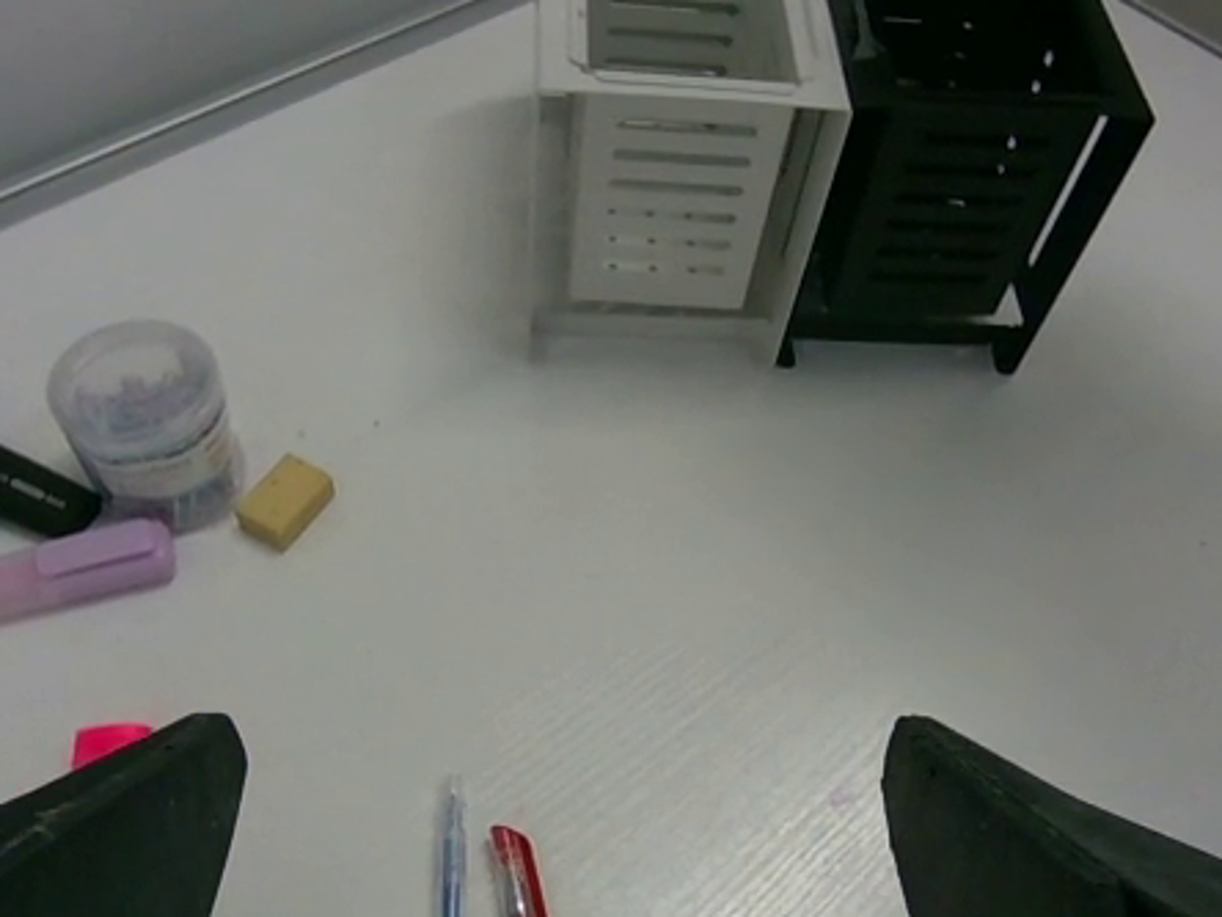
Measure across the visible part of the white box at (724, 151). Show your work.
True size ~ 10.5 cm
Endpoints: (538, 148), (838, 153)
Size in pixels = sqrt((838 - 538)**2 + (153 - 148)**2) = 300 px
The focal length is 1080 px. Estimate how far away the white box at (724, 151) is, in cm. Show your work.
Depth = focal length * true size / size in pixels = 1080 * 10.5 / 300 = 37.8 cm
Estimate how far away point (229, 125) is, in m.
0.548
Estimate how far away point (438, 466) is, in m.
0.432
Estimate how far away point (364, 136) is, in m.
0.533
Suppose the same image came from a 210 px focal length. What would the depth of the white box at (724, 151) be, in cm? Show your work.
Depth = focal length * true size / size in pixels = 210 * 10.5 / 300 = 7.3 cm
